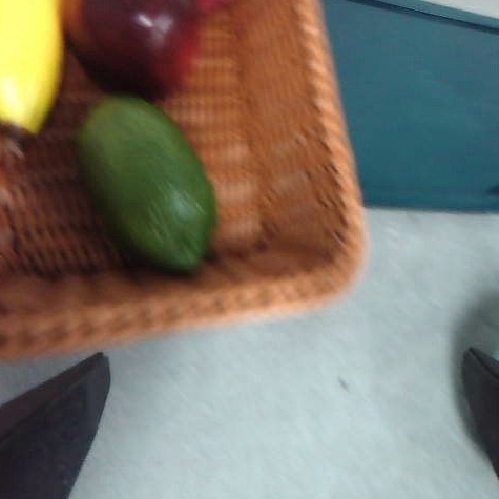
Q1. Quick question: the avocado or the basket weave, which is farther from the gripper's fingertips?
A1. the basket weave

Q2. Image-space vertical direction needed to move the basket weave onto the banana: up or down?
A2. up

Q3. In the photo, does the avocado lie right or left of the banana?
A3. right

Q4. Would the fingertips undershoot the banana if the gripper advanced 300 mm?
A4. no

